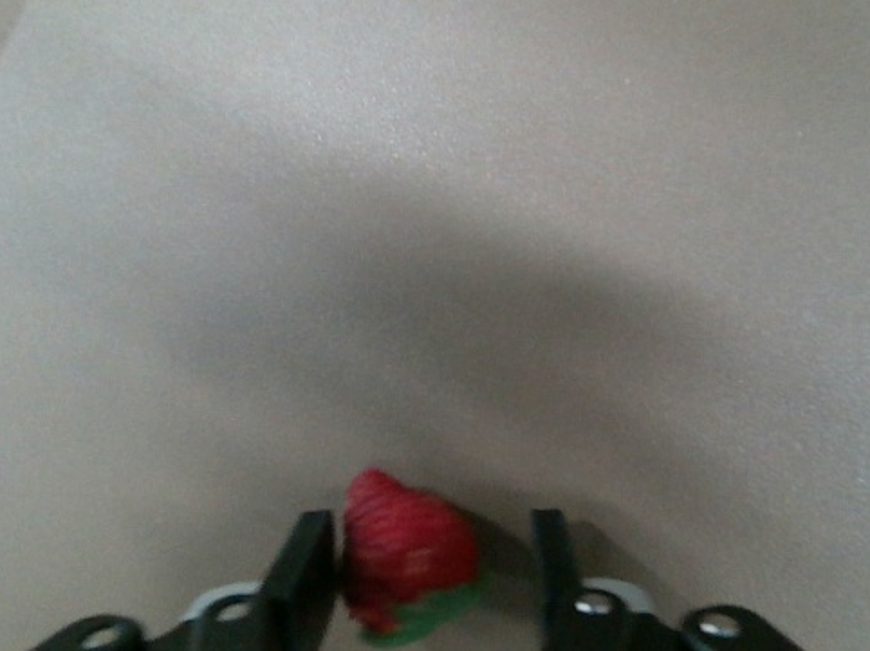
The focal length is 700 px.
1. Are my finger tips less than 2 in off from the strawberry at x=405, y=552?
yes
